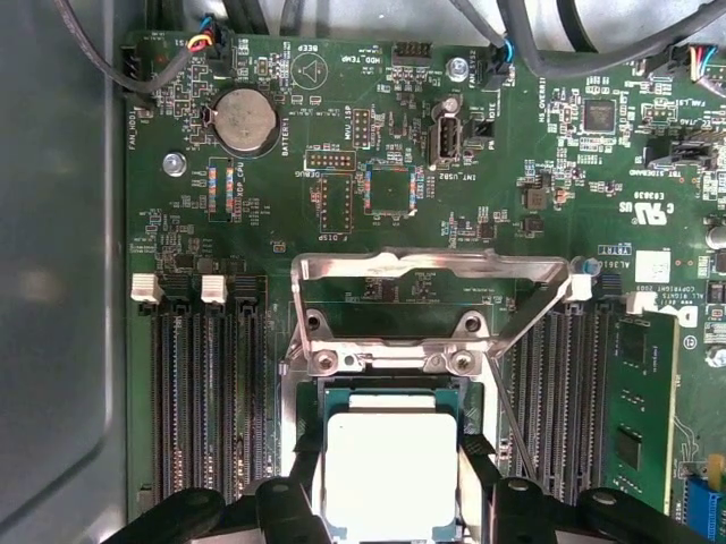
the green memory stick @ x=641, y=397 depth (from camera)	0.143 m
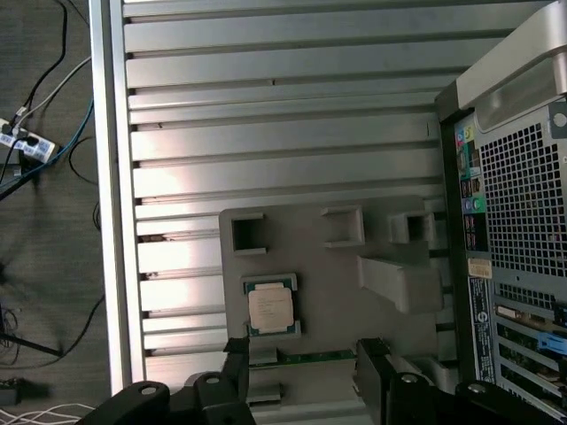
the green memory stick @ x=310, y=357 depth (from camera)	0.356 m
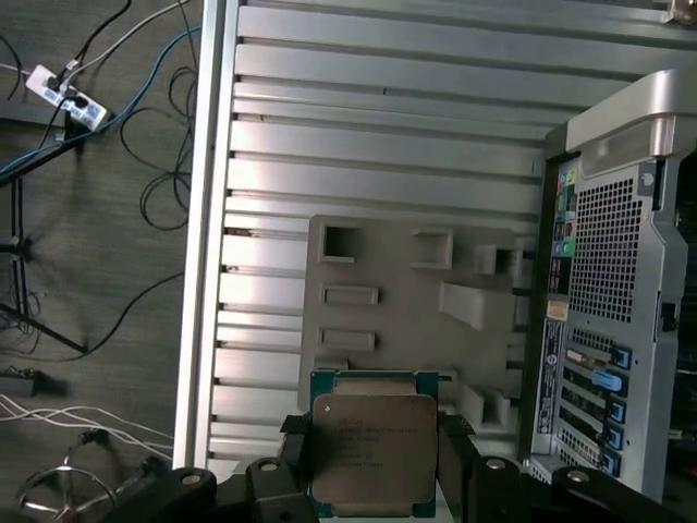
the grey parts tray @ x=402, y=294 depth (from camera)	0.450 m
